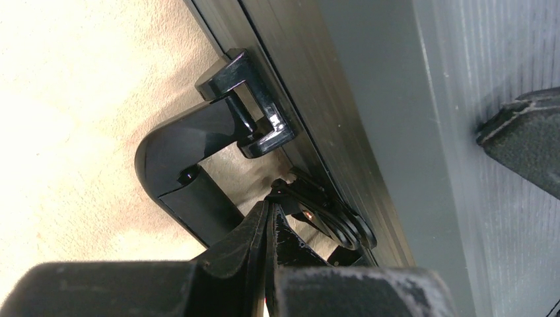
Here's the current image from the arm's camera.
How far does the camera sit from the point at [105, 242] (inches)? 5.2 in.
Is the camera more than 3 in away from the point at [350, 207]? Yes.
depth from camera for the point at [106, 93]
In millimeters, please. 114 mm.
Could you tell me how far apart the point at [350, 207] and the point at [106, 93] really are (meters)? 0.108 m.
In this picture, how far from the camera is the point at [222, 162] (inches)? 5.8 in.
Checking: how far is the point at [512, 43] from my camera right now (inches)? 2.5 in.
